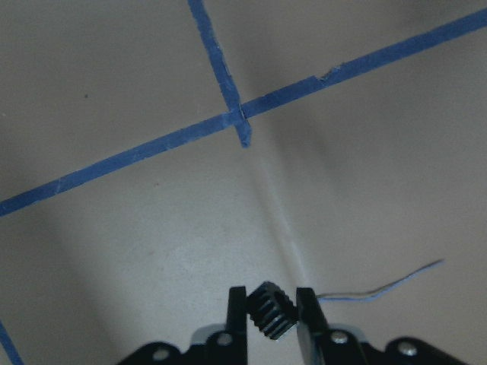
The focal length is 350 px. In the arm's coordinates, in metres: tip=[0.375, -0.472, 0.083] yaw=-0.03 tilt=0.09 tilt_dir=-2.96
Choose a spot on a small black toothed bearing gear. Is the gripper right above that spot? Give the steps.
Small black toothed bearing gear: at (272, 312)
Where the gripper would land: (271, 309)
Error right in the image ~ 0.002 m
Error up in the image ~ 0.006 m
Image right, in the arm's axes = (cos(yaw), sin(yaw)) = (cos(-0.03), sin(-0.03)) = (1.000, -0.030)
Image up, in the arm's axes = (-sin(yaw), cos(yaw)) = (0.030, 1.000)
Move = error right * image right + error up * image up = 0.002 * (1.000, -0.030) + 0.006 * (0.030, 1.000) = (0.002, 0.006) m
New position = tip + move = (0.375, -0.472) + (0.002, 0.006) = (0.377, -0.466) m
Length of the move = sqrt(0.002**2 + 0.006**2) = 0.006 m
Lined up (within 0.02 m)? 0.006 < 0.02, so yes
